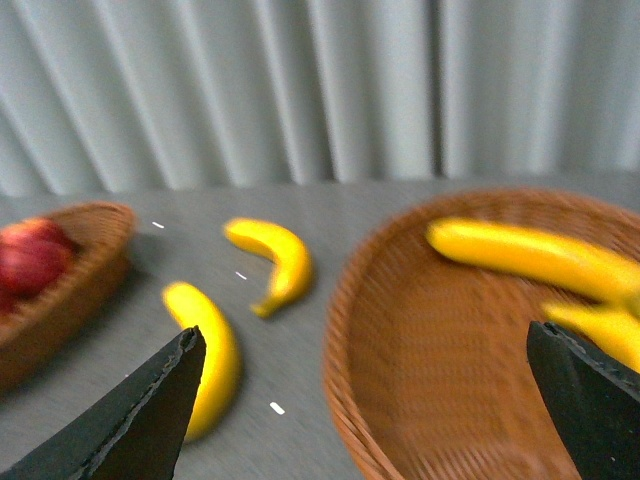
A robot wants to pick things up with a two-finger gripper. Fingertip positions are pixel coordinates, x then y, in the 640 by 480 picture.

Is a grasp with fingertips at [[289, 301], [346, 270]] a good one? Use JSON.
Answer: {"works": false, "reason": "finger_hits_object"}

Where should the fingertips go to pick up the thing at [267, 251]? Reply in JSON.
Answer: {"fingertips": [[260, 267], [310, 250]]}

